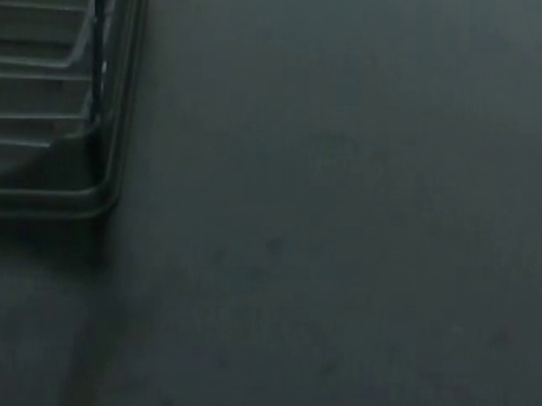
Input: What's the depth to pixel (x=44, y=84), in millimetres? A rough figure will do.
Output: 444 millimeters.
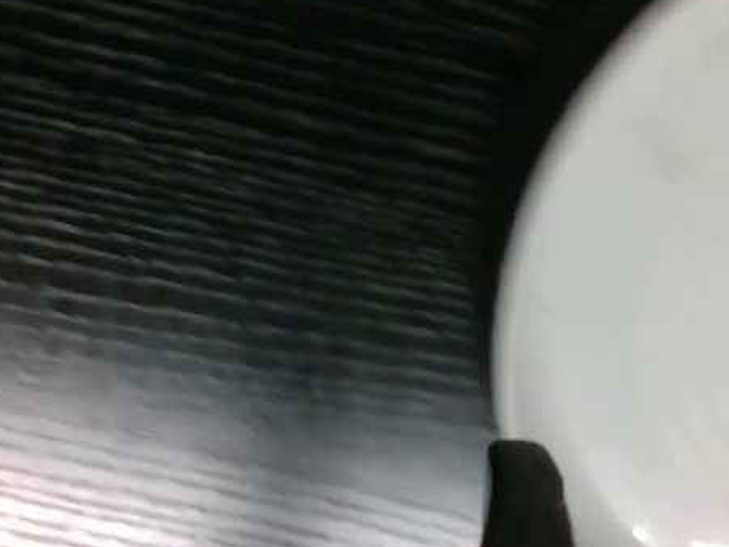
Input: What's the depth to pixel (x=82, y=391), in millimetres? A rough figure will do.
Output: 221 millimeters.
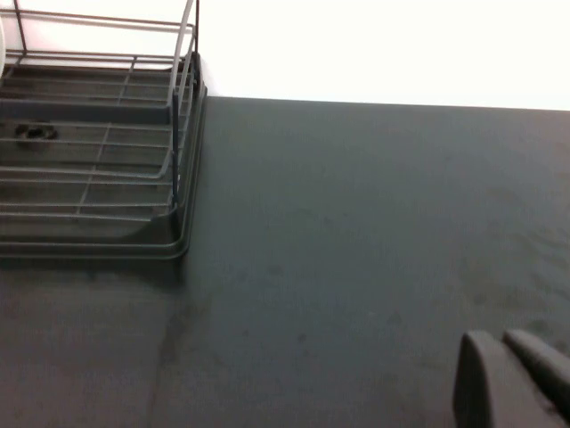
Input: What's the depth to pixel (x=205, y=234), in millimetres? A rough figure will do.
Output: 411 millimeters.
